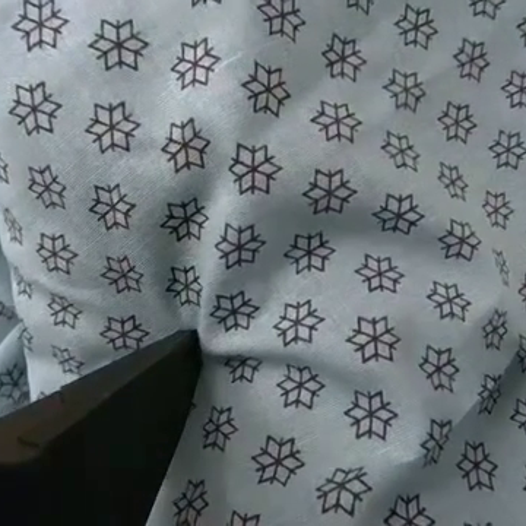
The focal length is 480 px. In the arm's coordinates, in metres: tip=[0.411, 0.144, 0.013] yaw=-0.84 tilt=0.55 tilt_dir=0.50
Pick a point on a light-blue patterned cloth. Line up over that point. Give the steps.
Light-blue patterned cloth: pixel (320, 250)
Where the gripper would land: (368, 349)
Error right in the picture ≈ -0.012 m
Error up in the picture ≈ 0.021 m
Picture right, in the arm's axes = (cos(yaw), sin(yaw)) = (cos(-0.84), sin(-0.84)) = (0.667, -0.745)
Picture up, in the arm's axes = (-sin(yaw), cos(yaw)) = (0.745, 0.667)
Move = error right × picture right + error up × picture up = -0.012 × (0.667, -0.745) + 0.021 × (0.745, 0.667) = (0.008, 0.023) m
New position = tip + move = (0.411, 0.144) + (0.008, 0.023) = (0.419, 0.167) m
Distance to move = √(0.008² + 0.023²) = 0.024 m
Lined up before moving (within 0.02 m)? 0.024 ≥ 0.02, so no
